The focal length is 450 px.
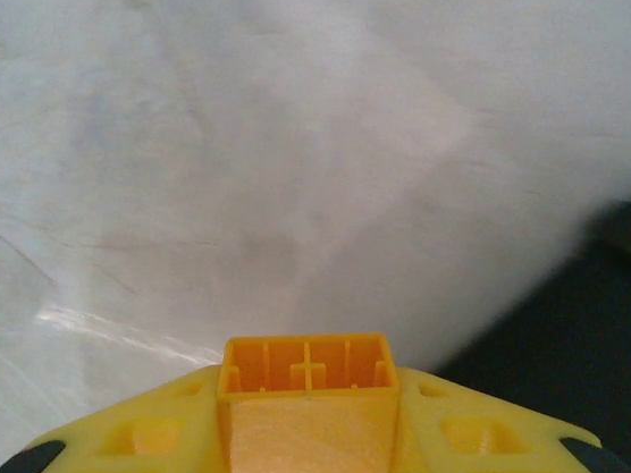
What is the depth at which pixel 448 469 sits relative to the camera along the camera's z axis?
58mm

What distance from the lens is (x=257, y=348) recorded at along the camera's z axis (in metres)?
0.087

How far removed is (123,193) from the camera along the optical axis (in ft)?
0.332

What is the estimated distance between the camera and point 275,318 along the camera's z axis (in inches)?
5.08

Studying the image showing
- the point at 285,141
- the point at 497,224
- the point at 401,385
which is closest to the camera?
the point at 401,385

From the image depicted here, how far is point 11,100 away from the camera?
0.087m

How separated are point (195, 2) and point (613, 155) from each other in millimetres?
125

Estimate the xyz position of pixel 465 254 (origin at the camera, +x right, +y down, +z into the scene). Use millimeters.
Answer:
(46, 5, 137)

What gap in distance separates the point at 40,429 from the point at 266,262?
0.267ft

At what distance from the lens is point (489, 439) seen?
0.238 ft

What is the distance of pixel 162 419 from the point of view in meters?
0.070

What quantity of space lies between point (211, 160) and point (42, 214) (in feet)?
0.131

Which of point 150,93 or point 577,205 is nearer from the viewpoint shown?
point 150,93

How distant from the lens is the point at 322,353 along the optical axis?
89 millimetres

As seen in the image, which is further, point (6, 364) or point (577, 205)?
point (577, 205)

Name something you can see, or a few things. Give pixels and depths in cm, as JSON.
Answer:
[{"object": "yellow lego", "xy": [305, 365], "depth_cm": 8.5}]

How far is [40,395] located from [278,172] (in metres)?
0.090

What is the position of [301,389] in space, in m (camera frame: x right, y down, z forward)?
(-0.003, 0.029, 0.085)
